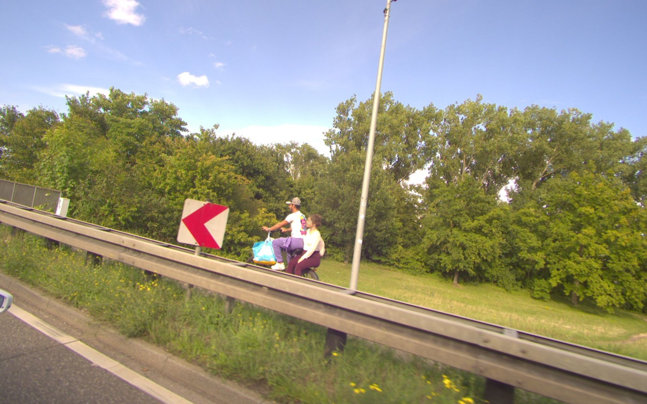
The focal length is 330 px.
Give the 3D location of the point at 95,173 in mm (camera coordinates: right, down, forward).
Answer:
(-9102, -1437, 13179)

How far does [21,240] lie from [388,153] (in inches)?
1809

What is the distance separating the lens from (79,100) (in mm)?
21915

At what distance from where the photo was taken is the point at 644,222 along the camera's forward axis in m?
32.4

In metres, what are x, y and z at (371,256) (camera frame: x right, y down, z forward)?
(5.90, 5.45, 41.81)

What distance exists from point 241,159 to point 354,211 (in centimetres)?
1340

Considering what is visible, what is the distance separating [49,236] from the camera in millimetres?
4867

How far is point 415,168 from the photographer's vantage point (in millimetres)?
47911

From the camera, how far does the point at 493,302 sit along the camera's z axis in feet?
97.0

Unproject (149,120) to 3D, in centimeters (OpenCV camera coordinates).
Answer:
(-1335, -664, 2524)

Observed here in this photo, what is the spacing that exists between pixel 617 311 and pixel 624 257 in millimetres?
11063

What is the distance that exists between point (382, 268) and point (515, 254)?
1639cm

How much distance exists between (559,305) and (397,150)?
2623 centimetres

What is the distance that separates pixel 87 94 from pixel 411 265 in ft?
113

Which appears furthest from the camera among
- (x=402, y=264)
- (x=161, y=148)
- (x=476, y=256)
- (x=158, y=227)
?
(x=402, y=264)

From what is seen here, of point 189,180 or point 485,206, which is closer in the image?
point 189,180

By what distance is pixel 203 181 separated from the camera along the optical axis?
15190 mm

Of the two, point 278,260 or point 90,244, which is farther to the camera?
point 278,260

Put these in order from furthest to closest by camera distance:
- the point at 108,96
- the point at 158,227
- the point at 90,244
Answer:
the point at 108,96 → the point at 158,227 → the point at 90,244

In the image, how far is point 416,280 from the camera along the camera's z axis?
36.3m

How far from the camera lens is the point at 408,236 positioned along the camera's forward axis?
4232 cm

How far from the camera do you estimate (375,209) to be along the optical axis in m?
34.9

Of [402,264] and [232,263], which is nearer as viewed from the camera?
[232,263]
